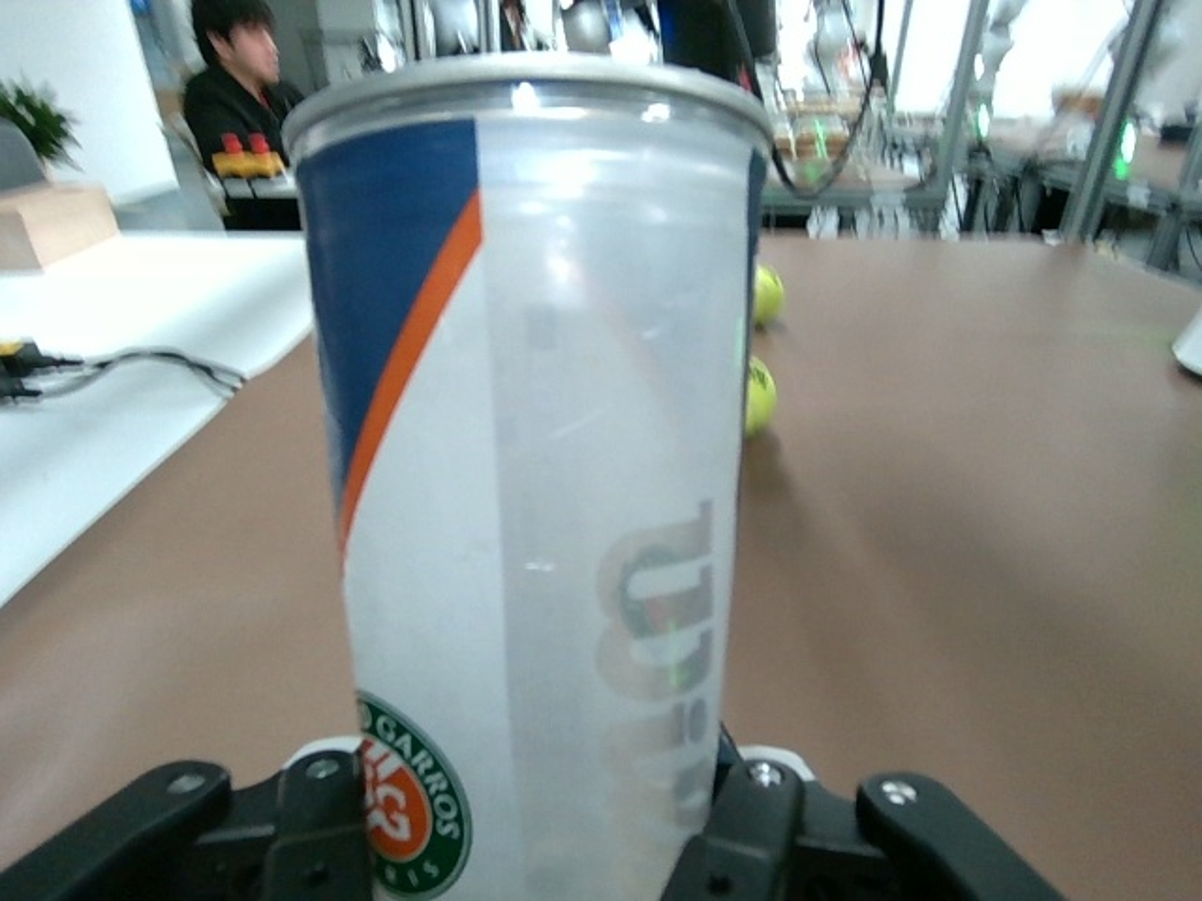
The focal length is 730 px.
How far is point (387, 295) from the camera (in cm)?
8.4
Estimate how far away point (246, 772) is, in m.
0.325
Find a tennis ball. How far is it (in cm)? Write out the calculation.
Location: (770, 290)
Edges: (769, 267), (769, 321)
Apparent span = 321 - 267 = 54 px
True span ≈ 6.8 cm
Distance from the camera = focal length * true span / apparent span = 730 * 6.8 / 54 = 91.9 cm
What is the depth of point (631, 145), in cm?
8.1
